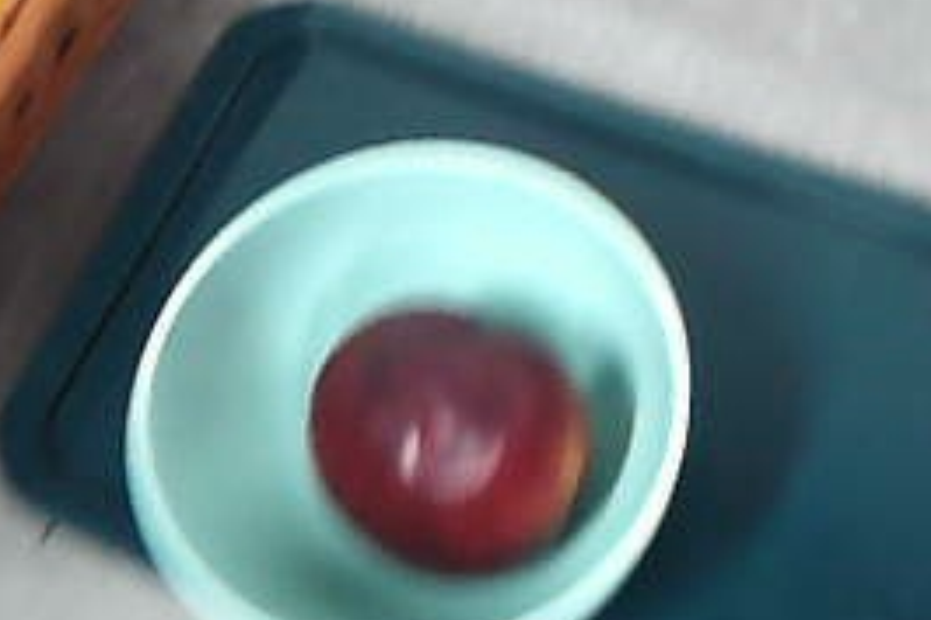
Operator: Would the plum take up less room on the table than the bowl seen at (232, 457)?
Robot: yes
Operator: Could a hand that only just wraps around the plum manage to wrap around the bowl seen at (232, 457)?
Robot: no
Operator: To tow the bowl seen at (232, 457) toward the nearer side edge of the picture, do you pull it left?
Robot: yes
